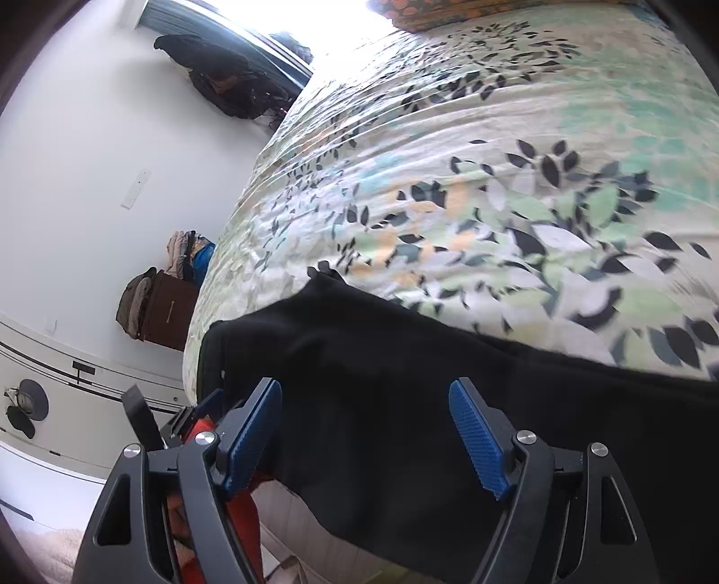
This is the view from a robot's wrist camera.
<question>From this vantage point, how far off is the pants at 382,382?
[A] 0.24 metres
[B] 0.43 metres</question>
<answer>A</answer>
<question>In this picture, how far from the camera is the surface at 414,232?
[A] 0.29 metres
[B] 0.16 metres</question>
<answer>A</answer>
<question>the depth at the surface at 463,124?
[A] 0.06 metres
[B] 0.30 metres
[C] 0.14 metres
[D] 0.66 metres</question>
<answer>B</answer>
